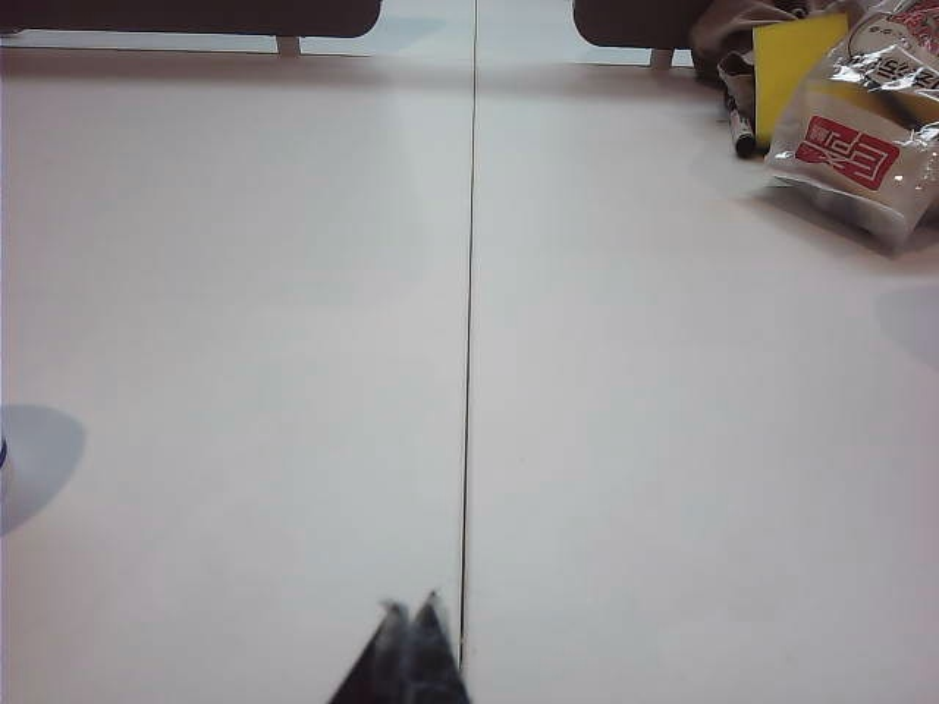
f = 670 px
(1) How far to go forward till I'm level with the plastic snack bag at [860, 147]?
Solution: 36.3 centimetres
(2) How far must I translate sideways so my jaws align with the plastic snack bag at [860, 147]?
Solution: 23.9 centimetres right
